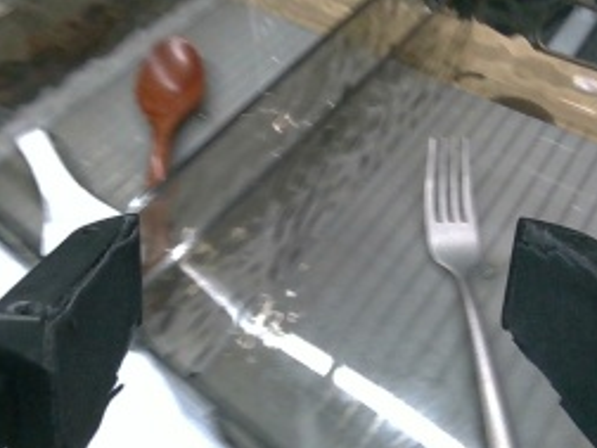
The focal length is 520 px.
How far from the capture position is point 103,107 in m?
0.309

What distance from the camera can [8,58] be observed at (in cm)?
28.0

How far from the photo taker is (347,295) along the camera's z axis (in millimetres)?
232

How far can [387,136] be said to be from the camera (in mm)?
265

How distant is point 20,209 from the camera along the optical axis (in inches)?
10.40

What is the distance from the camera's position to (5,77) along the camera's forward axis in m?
0.284

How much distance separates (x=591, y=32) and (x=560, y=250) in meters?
0.234

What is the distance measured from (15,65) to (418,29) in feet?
0.736

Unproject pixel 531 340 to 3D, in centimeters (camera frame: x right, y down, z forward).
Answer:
(4.1, 2.0, 9.4)

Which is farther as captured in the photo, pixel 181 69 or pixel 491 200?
pixel 181 69

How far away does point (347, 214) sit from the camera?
25.7 centimetres

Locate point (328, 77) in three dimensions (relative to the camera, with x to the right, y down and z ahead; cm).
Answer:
(1.4, -6.8, 23.9)

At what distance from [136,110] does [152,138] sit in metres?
0.029

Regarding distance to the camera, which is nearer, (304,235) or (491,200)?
(304,235)

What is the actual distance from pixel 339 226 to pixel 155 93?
13.3 cm

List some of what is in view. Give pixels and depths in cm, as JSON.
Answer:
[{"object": "brown spoon", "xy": [167, 84], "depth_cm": 29.2}, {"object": "steel fork", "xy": [463, 266], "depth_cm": 24.0}]

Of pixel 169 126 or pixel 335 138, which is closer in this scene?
pixel 335 138

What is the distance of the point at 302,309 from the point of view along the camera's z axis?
0.229 metres
